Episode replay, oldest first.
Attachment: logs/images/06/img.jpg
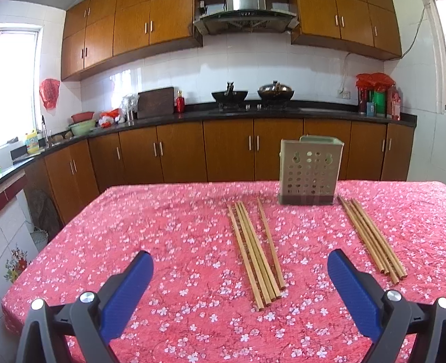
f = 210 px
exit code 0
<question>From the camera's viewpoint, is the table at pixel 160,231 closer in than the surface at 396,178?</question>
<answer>yes</answer>
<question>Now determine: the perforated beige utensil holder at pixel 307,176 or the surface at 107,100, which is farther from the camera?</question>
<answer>surface at 107,100</answer>
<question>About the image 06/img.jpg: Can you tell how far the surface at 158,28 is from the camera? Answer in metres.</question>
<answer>1.47</answer>
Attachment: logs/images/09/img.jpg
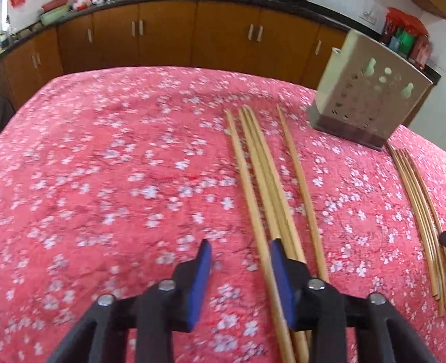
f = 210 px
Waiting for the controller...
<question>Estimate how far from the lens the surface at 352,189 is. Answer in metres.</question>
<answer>0.19</answer>
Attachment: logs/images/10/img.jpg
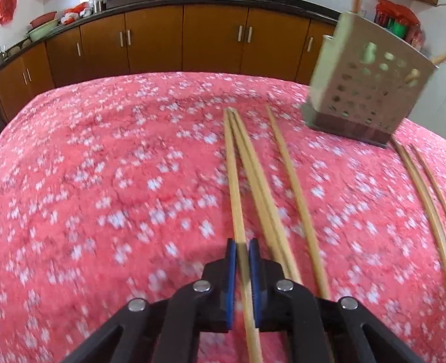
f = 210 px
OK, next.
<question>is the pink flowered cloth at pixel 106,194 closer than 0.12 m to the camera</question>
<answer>no</answer>
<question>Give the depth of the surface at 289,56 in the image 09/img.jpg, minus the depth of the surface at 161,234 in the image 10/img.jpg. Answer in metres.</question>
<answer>1.03</answer>
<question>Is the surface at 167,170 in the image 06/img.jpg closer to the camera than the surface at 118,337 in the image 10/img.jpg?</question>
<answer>no</answer>
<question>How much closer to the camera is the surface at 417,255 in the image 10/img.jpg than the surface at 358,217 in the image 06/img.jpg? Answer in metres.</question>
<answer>0.24</answer>
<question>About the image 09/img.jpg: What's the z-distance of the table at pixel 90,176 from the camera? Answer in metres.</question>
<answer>0.17</answer>
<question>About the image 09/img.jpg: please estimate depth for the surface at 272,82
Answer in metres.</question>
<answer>0.32</answer>
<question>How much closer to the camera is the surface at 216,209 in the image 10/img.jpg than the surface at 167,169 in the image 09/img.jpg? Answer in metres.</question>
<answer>0.04</answer>
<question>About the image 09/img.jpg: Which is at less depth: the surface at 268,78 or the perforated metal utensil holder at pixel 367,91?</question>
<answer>perforated metal utensil holder at pixel 367,91</answer>
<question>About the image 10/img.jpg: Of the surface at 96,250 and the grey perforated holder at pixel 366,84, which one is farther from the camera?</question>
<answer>grey perforated holder at pixel 366,84</answer>
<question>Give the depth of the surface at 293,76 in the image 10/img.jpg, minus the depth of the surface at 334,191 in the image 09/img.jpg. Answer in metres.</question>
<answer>1.07</answer>
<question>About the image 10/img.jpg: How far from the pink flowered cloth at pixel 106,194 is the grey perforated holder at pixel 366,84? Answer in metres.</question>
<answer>0.27</answer>
